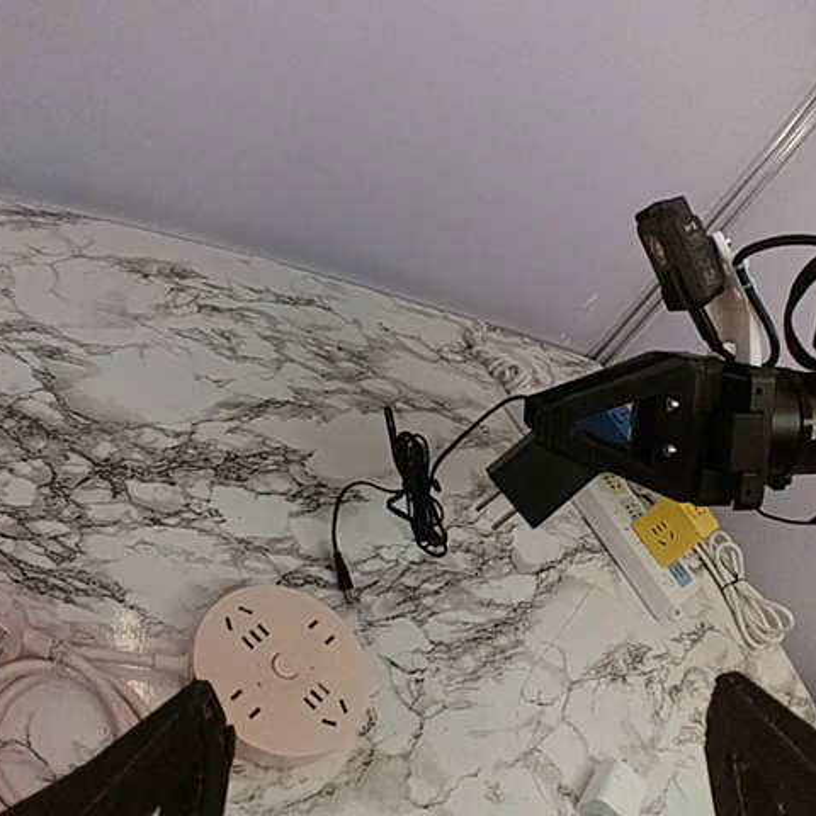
If a curtain were drawn across the photo starting from the right edge, would the socket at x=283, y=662 be hidden before the centre is?
(a) no
(b) yes
Answer: (a)
To line up the gripper with the socket, which way, left or right, should the socket be moved in the camera's view?
(a) left
(b) right
Answer: (b)
